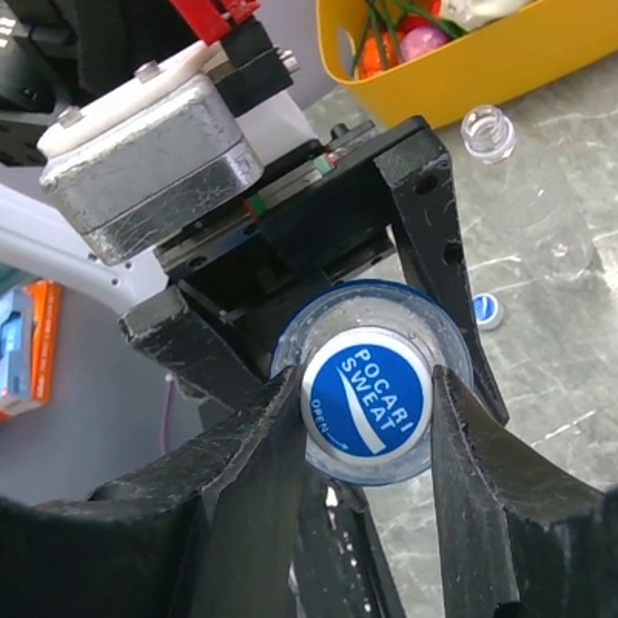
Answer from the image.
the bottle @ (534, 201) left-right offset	right by 10.2 centimetres
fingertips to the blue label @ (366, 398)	1.8 centimetres
